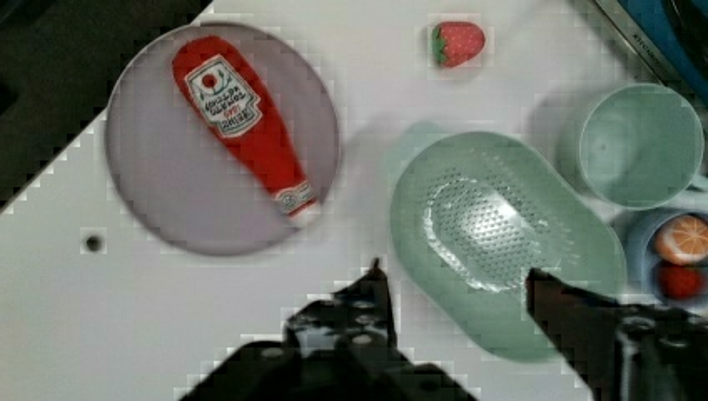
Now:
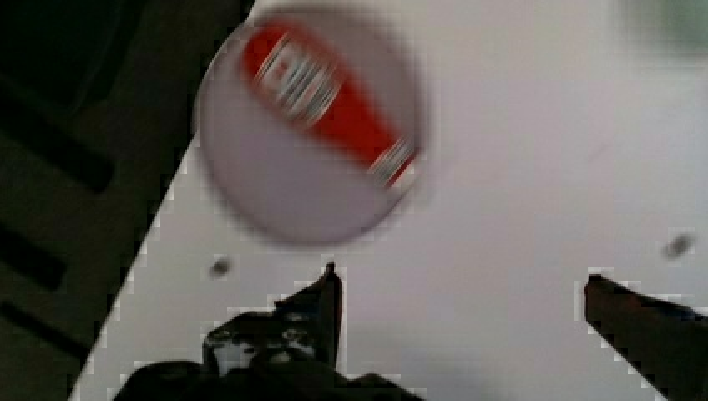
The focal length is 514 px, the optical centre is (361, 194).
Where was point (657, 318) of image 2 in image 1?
on the gripper
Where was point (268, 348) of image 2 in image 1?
on the gripper
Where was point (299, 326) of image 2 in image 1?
on the gripper
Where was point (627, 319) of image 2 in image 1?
on the gripper
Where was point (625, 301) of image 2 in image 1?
on the gripper
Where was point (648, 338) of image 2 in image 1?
on the gripper
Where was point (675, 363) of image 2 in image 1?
on the gripper
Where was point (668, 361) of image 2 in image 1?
on the gripper
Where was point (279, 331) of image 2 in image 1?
on the gripper
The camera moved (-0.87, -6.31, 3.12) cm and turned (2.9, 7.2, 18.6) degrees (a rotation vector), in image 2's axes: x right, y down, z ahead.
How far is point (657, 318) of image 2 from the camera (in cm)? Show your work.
In image 1: it moves with the camera, so can't triangulate
Depth ≈ 13.3 cm
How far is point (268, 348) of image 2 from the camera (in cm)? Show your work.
In image 1: it moves with the camera, so can't triangulate
Depth ≈ 10.6 cm
